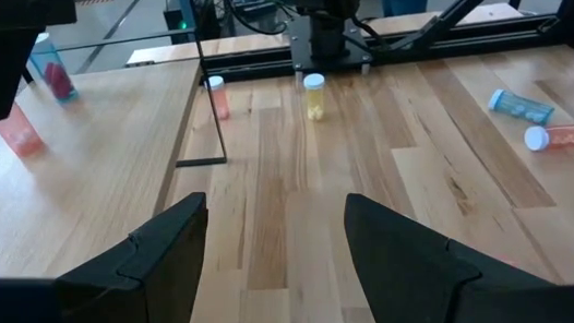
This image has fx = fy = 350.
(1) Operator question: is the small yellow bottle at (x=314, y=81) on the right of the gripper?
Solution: yes
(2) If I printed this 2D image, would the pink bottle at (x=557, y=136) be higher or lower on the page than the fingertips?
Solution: higher
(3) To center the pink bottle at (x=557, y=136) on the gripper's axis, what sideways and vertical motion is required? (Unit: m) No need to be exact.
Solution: 0.33 meters right, 0.06 meters down
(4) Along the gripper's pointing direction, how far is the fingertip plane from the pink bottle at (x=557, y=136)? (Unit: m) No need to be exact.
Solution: about 0.27 meters
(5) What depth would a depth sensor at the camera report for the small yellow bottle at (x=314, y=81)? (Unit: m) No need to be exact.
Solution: about 0.46 meters
